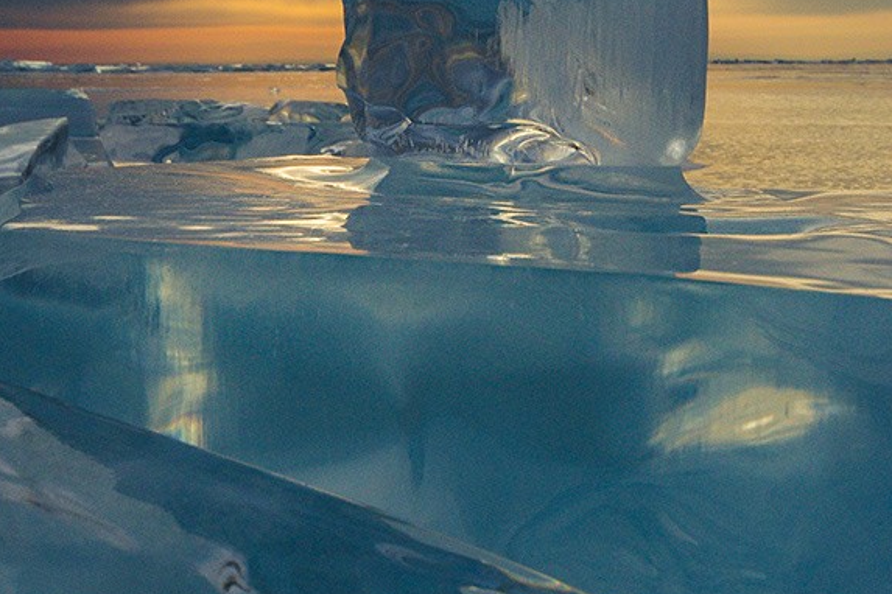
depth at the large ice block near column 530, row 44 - 1586mm
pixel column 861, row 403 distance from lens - 773mm
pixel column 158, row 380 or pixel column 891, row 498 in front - pixel column 891, row 498
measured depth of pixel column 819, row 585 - 772mm
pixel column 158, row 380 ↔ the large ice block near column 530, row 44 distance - 804mm
